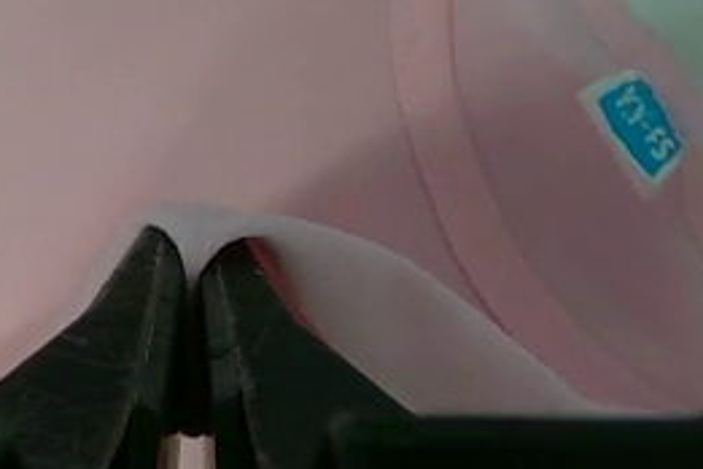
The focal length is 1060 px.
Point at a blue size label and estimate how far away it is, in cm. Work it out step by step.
Pixel: (626, 109)
Edge pixels: (608, 78), (668, 173)
Span in pixels = sqrt((668 - 608)^2 + (173 - 78)^2) = 112 px
Actual span: about 2.6 cm
Distance = focal length * actual span / span in pixels = 1060 * 2.6 / 112 = 24.6 cm
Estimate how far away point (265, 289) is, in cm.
11.5
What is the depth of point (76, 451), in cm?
7.2
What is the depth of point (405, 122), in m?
0.25
